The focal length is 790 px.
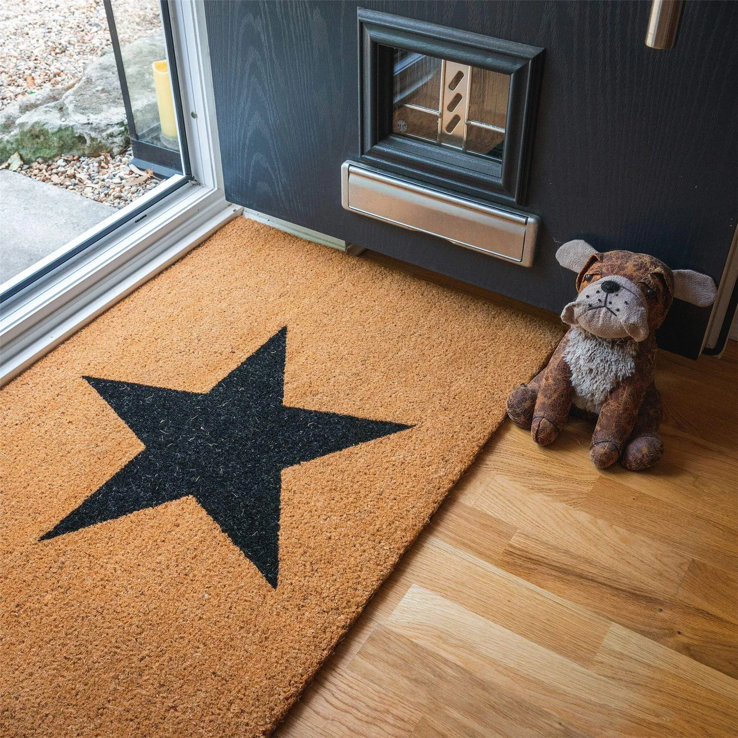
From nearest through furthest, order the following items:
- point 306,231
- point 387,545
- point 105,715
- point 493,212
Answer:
1. point 105,715
2. point 387,545
3. point 493,212
4. point 306,231

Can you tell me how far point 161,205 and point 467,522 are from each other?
1.08 metres

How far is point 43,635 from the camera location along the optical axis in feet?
3.60

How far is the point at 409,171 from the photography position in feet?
5.02

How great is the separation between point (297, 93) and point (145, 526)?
35.6 inches

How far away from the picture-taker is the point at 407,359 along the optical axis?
151cm

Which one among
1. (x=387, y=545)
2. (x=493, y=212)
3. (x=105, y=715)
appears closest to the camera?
(x=105, y=715)

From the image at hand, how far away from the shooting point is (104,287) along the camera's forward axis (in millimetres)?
1679

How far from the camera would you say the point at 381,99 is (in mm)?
1499

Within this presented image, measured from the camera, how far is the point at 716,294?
1.30 m

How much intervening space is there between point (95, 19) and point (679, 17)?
1.29 meters

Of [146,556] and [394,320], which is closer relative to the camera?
[146,556]

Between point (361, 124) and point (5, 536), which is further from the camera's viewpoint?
point (361, 124)

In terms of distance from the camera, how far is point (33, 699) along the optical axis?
1030 mm

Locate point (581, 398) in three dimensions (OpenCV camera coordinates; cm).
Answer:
(36, 5, 135)

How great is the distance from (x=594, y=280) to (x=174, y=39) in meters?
1.08

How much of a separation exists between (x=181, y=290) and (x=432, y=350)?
56 cm

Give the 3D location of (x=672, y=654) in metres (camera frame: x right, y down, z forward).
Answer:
(0.42, 0.39, 1.09)

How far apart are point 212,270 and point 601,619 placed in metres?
1.08

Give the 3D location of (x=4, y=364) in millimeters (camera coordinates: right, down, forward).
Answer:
(-694, -9, 1508)

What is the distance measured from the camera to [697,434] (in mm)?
1399

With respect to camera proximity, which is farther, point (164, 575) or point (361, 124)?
point (361, 124)

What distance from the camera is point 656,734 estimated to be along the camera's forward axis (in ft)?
3.32
